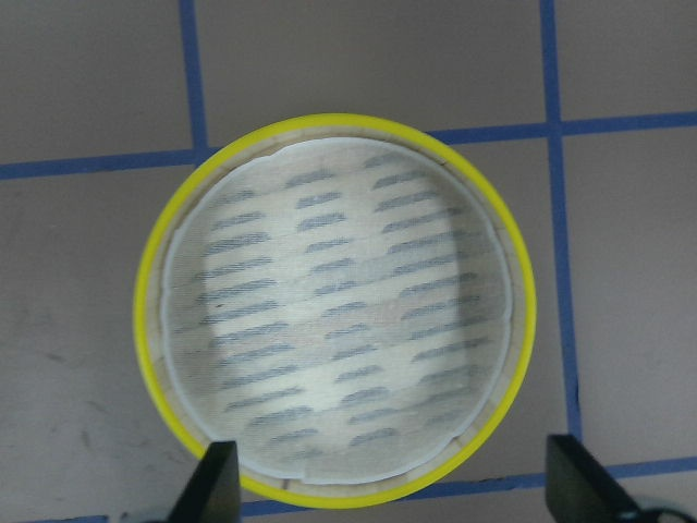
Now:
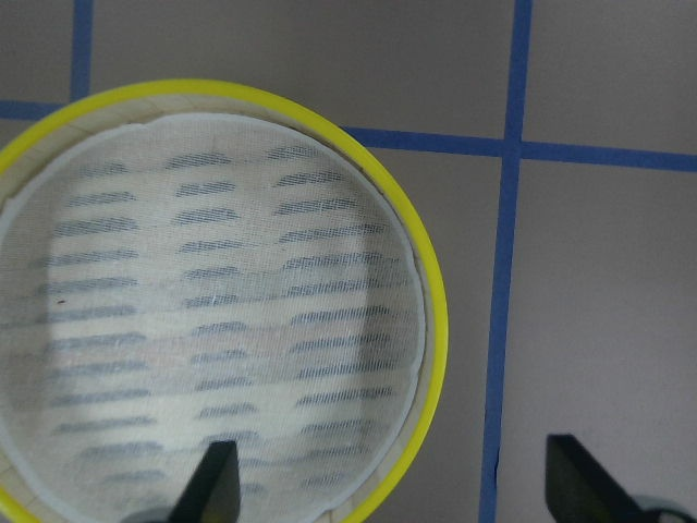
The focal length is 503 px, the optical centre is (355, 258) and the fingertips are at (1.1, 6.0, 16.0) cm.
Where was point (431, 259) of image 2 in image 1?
[513, 226]
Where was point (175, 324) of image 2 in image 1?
[310, 310]
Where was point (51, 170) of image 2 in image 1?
[203, 203]
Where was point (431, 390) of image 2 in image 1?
[527, 329]
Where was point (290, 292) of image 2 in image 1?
[396, 272]
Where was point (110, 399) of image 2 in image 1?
[267, 377]
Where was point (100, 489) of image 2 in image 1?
[270, 448]
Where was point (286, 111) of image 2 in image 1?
[384, 129]
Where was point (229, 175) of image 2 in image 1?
[335, 186]
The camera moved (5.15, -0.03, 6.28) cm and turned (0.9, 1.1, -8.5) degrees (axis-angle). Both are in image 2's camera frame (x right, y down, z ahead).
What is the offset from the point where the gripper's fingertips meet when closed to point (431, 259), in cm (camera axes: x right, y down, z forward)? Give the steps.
Match in image 1: (513, 226)
Lens distortion: small
Corrected for the turn = (513, 226) rotated by (-0.9, -1.1, 8.5) degrees = (505, 257)
Shift in x = 505 - 431 = 74 px
Pixels from centre = 505 - 355 = 150 px
Depth = (focal length * move right - pixels from centre * move ahead) / shift = (503 * 5.15 - 150 * 6.28) / 74 = (2590.45 - 942) / 74 = 1648.45 / 74 = 22.3 cm
Right of the camera = (x - centre x) * depth / focal length = (431 - 355) * 22.3 / 503 = 3.4 cm
Down from the camera = (y - centre y) * depth / focal length = (259 - 258) * 22.3 / 503 = 0.0 cm
Offset = (right, down, depth) - fingertips = (3.4, 0.0, 22.3) - (1.1, 6.0, 16.0) = (2.3, -6.0, 6.3) cm
Between the fingers? no
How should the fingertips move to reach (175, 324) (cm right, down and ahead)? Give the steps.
Match in image 1: (310, 310)
Lens distortion: small
Corrected for the turn = (310, 310) rotated by (-0.9, -1.1, 8.5) degrees = (292, 310)
Shift in x = 292 - 175 = 117 px
Pixels from centre = 292 - 355 = -63 px
Depth = (focal length * move right - pixels from centre * move ahead) / shift = (503 * 5.15 - (-63) * 6.28) / 117 = (2590.45 - (-395.64)) / 117 = 2986.09 / 117 = 25.5 cm
Right of the camera = (x - centre x) * depth / focal length = (175 - 355) * 25.5 / 503 = -9.1 cm
Down from the camera = (y - centre y) * depth / focal length = (324 - 258) * 25.5 / 503 = 3.3 cm
Offset = (right, down, depth) - fingertips = (-9.1, 3.3, 25.5) - (1.1, 6.0, 16.0) = (-10.2, -2.7, 9.5) cm
Between the fingers? no
